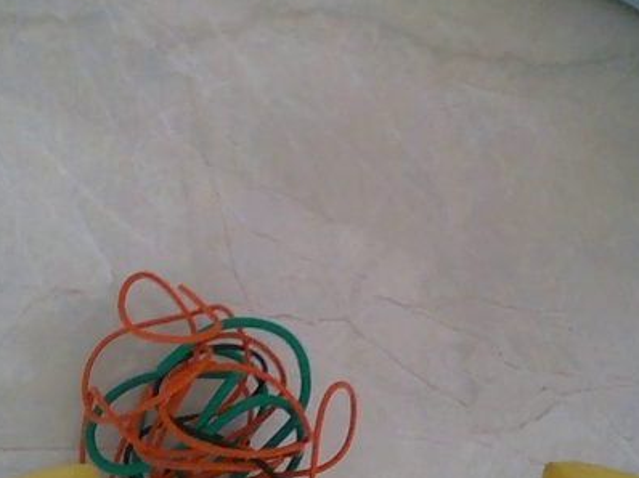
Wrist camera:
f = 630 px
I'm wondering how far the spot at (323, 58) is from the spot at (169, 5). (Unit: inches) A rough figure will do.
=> 2 inches
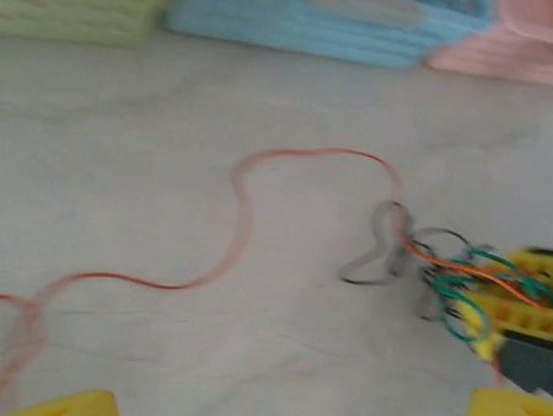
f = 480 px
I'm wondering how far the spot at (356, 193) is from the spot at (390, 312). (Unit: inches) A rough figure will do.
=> 3 inches
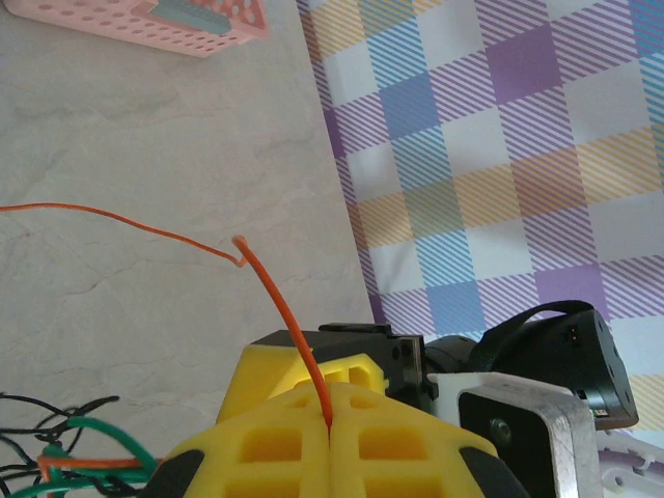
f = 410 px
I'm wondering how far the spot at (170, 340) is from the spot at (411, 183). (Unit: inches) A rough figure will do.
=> 19 inches
